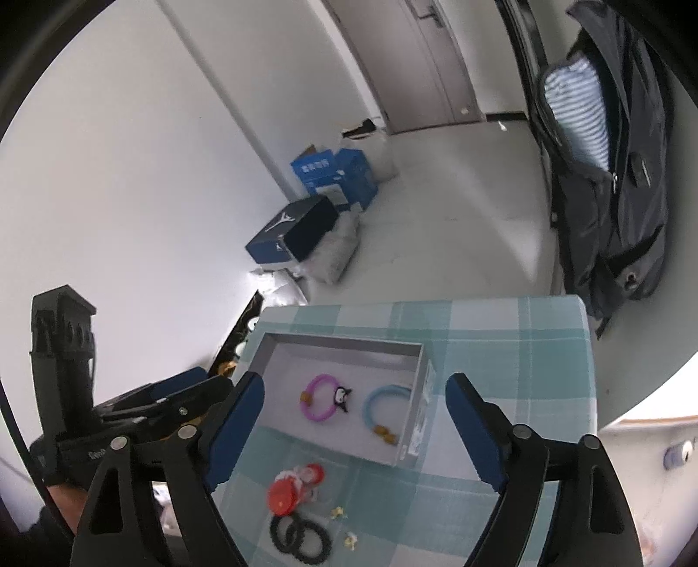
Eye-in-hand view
### Is point x=427, y=198 less than 2 meters out from the lens? Return a boolean.
True

### The small black charm @ x=341, y=398 — depth (m)? A rough figure will do.
0.25 meters

### Judge whether point x=297, y=203 lies more than 0.6 meters away from the camera. Return a boolean.
True

### How far does point x=443, y=87 lie from the point of view of this shot (m)? A rough figure will do.
1.54 meters

